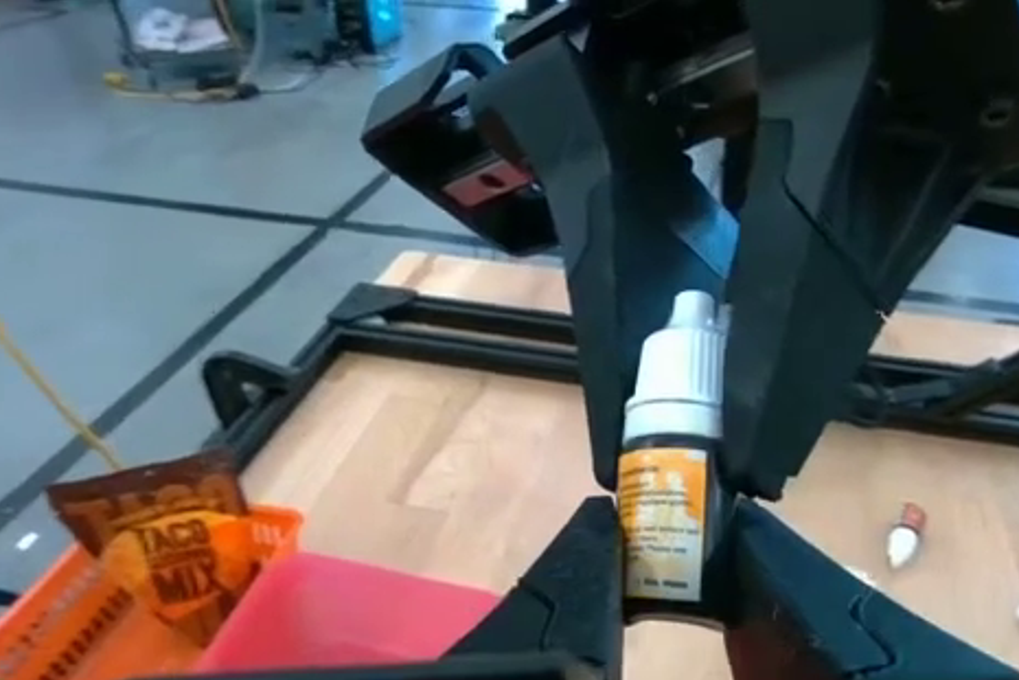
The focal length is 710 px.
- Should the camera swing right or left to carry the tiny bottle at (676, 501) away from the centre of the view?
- left
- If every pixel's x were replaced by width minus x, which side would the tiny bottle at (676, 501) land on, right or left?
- left
